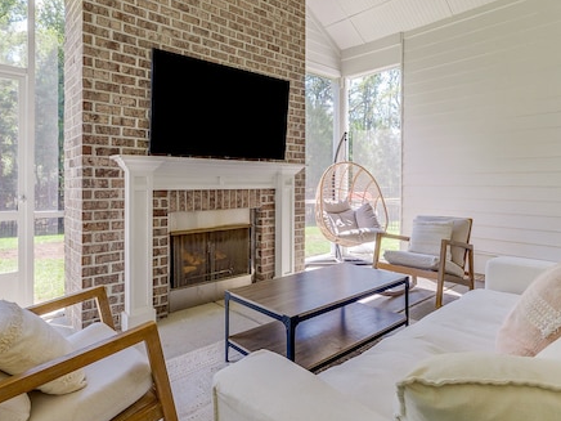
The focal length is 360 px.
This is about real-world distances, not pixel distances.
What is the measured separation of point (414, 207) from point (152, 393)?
13.5 ft

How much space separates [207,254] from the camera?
3332mm

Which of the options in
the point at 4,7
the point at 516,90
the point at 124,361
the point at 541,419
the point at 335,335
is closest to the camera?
the point at 541,419

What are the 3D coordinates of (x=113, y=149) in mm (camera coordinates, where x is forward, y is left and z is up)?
(2632, 1249, 456)

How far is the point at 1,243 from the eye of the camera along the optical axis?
2.82 m

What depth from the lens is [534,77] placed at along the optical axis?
3.74 m

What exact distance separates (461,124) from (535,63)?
0.89 meters

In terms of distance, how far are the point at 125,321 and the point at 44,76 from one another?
2160 millimetres

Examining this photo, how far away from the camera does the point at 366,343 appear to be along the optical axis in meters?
2.11

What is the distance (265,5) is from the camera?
3.48 metres

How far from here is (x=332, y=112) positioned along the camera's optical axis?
18.3 ft

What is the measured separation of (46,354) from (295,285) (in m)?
1.53

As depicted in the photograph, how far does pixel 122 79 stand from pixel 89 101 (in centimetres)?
31

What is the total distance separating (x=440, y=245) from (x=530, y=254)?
1.34m

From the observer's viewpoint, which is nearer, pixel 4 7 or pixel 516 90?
pixel 4 7

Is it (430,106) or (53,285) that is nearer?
(53,285)

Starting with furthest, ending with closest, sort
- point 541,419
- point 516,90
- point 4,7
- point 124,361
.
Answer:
1. point 516,90
2. point 4,7
3. point 124,361
4. point 541,419

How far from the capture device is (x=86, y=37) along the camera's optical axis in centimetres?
243

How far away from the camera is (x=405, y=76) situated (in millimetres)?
4736

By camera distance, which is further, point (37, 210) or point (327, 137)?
point (327, 137)

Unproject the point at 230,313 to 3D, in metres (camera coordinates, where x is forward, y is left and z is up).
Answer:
(3.03, 0.42, -0.85)

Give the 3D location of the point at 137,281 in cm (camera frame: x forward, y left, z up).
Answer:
(273, 109, -53)

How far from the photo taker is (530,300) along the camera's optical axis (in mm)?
1295
